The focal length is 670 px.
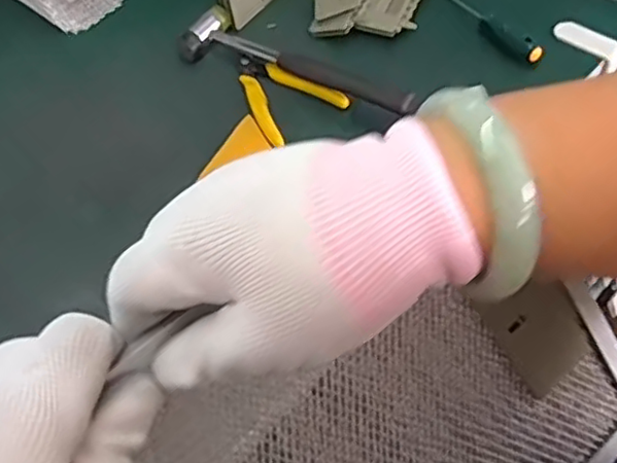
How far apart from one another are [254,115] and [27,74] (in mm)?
311

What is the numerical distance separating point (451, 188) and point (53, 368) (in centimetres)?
13.5

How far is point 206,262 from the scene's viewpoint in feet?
0.694

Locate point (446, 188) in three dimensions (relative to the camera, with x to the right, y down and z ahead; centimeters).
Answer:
(4.2, -1.3, 19.8)

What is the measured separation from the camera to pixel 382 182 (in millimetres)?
200

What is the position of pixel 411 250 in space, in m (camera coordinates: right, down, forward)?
(0.031, 0.006, 0.199)

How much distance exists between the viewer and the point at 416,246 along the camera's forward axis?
0.199 m

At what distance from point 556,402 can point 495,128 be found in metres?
0.188

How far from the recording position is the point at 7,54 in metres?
0.746

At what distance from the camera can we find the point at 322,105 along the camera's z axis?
1.966ft

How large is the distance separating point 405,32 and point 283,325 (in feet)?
1.587

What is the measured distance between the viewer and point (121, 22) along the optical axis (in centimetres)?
74.2

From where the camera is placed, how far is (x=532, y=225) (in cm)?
20.8

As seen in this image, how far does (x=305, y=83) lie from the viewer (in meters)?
0.603

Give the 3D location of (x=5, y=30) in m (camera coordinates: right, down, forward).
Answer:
(-0.333, -0.222, 0.751)

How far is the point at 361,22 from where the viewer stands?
624 mm
